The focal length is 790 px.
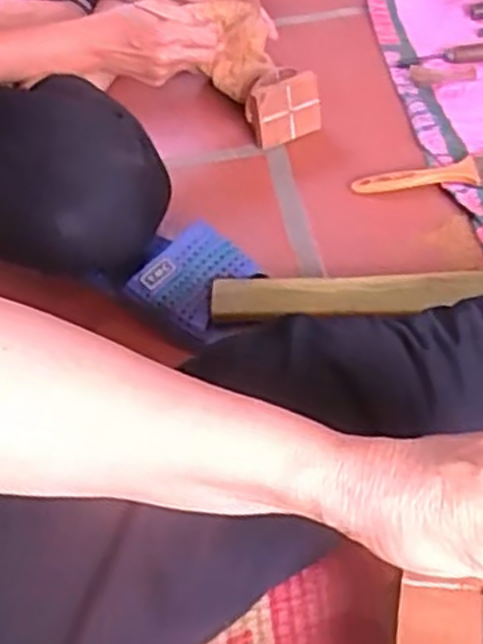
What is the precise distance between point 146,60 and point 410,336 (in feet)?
1.340

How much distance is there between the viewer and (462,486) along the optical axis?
1.070ft

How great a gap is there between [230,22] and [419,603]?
0.675 metres

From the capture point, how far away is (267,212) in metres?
0.752

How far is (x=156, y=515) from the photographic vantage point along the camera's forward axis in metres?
0.439

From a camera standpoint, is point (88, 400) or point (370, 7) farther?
point (370, 7)

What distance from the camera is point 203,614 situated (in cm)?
47.2

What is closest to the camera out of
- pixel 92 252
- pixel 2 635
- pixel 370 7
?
pixel 2 635

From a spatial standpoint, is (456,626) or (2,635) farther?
(2,635)

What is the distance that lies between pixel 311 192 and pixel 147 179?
21.2cm

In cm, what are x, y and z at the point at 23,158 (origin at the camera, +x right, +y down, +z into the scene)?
(-15.6, -12.1, 58.3)

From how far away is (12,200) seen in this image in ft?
1.873

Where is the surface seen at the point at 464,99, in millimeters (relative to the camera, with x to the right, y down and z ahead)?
(245, -244, 817)

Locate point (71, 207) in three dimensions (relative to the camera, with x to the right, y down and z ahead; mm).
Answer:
(-116, -82, 560)

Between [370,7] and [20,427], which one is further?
[370,7]

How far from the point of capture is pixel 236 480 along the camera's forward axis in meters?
0.352

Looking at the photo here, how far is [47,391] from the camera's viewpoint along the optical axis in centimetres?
35.0

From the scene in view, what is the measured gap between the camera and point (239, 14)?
2.757 feet

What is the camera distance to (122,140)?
1.962ft

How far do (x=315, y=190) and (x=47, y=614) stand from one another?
45.9 cm

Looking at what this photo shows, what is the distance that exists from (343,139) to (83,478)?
558 mm

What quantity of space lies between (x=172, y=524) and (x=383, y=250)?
355 millimetres

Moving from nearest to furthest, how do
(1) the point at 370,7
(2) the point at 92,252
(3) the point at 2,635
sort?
(3) the point at 2,635
(2) the point at 92,252
(1) the point at 370,7
